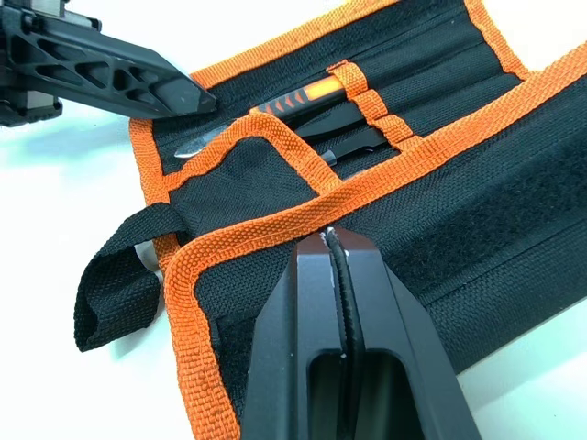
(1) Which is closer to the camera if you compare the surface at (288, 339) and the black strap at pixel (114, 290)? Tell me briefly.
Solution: The surface at (288, 339), it seems.
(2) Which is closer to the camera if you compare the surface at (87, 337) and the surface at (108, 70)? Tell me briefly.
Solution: The surface at (87, 337), it seems.
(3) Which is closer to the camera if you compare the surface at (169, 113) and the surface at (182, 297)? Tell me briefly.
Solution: The surface at (182, 297), it seems.
